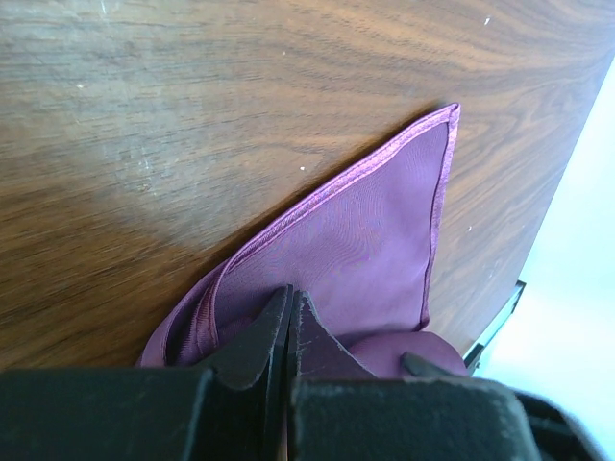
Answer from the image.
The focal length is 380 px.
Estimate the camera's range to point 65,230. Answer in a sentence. Measured from the camera, point 65,230 is 3.2 inches away.
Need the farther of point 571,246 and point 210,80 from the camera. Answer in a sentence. In this photo, of point 571,246 and point 210,80, the more distant one is point 571,246.
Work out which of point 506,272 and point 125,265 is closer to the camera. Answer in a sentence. Between point 506,272 and point 125,265, the one closer to the camera is point 125,265.
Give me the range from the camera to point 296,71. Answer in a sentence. In camera coordinates, point 296,71 has a depth of 4.4 inches.
